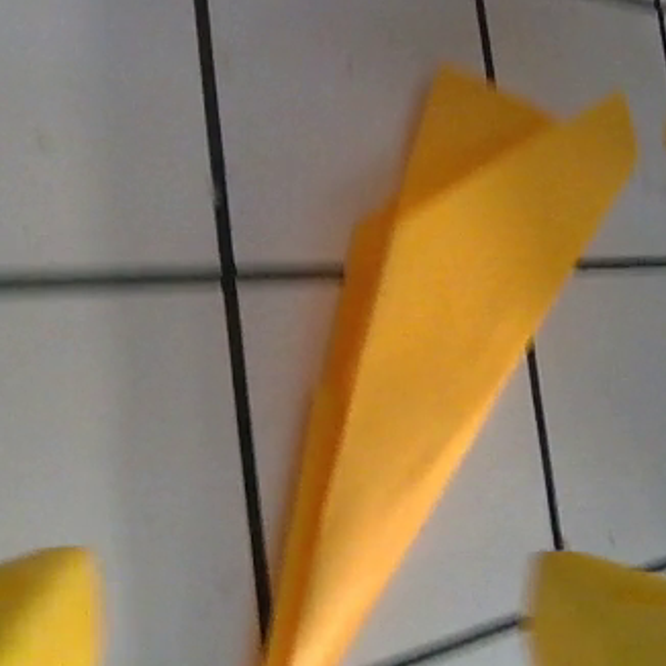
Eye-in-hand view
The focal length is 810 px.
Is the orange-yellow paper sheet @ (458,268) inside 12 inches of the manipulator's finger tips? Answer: yes
